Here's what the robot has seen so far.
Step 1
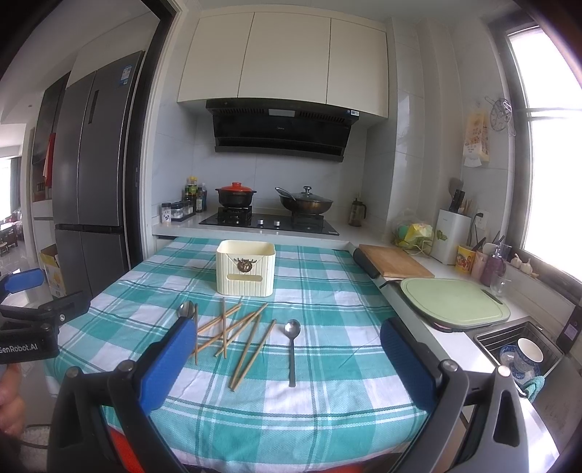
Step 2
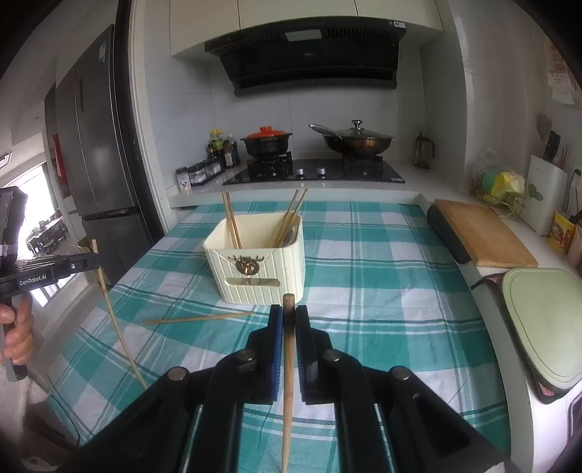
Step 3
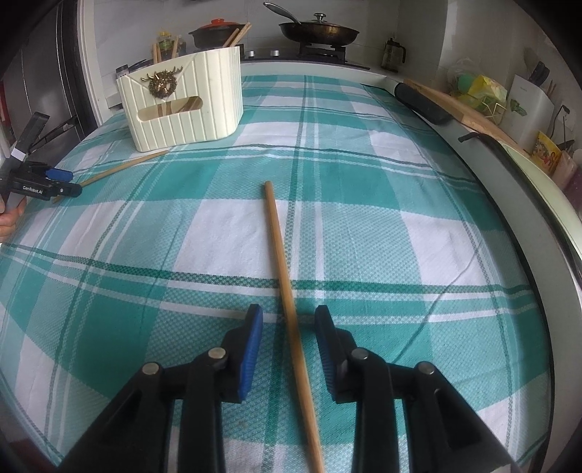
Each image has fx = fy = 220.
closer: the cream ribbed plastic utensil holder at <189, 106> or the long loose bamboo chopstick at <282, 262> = long loose bamboo chopstick
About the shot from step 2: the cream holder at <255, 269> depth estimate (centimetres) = 35.6
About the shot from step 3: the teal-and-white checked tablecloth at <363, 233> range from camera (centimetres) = 16.7
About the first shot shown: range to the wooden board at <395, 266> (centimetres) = 73.3
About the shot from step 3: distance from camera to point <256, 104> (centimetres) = 35.1
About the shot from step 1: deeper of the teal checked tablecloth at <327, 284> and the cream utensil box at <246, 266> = teal checked tablecloth
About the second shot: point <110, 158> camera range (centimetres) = 77.5
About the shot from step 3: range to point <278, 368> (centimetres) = 11.0
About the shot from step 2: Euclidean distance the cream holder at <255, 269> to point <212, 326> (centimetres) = 13.5
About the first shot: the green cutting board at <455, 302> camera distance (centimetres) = 49.9
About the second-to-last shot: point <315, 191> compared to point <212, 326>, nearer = point <212, 326>
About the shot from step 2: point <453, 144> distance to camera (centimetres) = 68.0
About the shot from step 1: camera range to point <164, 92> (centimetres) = 83.6
